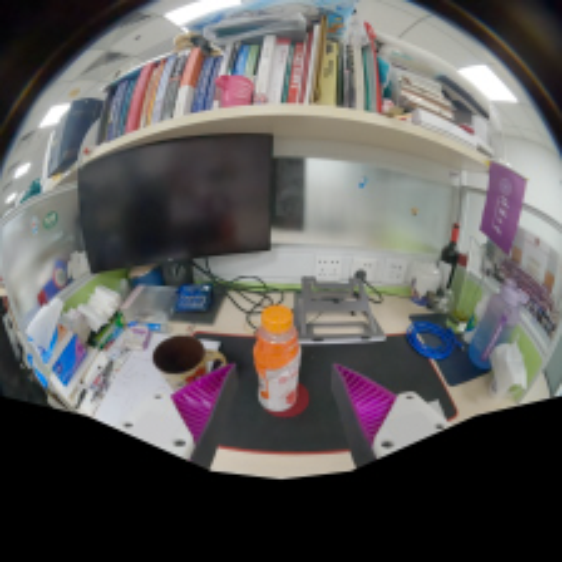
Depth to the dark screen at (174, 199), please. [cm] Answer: 47.2
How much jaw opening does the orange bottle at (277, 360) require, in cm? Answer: 5.7
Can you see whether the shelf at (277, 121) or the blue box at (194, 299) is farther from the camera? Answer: blue box
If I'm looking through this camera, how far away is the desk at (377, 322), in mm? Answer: 545
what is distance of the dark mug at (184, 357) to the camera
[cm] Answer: 35.1
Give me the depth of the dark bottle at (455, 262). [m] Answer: 0.550
